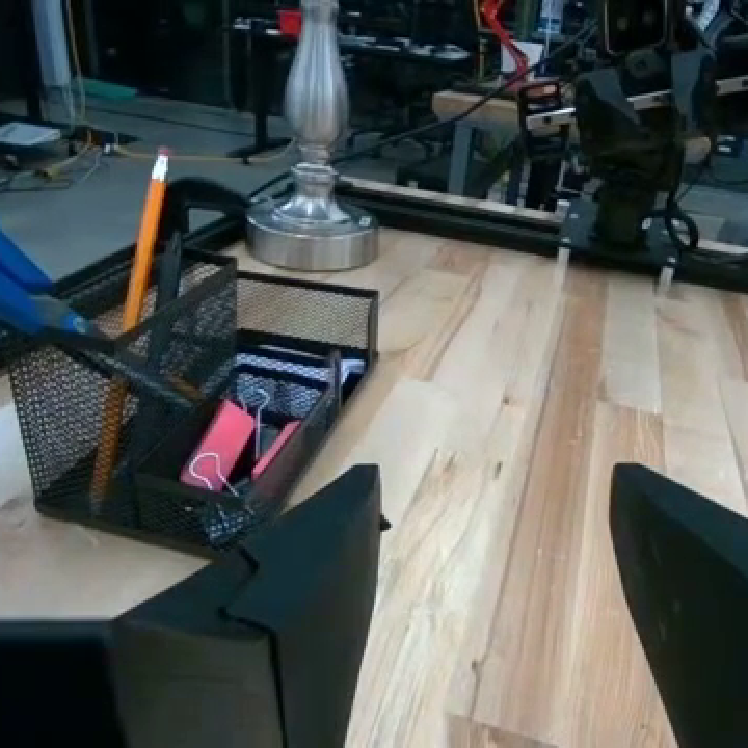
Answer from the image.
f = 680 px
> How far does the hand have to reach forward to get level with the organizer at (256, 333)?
around 33.8 cm
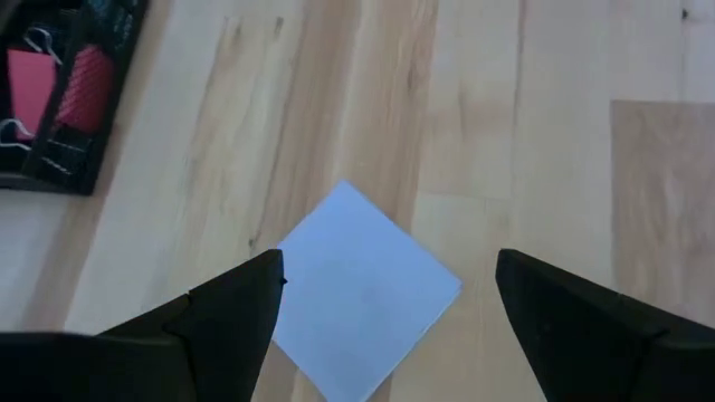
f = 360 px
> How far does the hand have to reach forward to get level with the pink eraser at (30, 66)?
around 11.9 cm
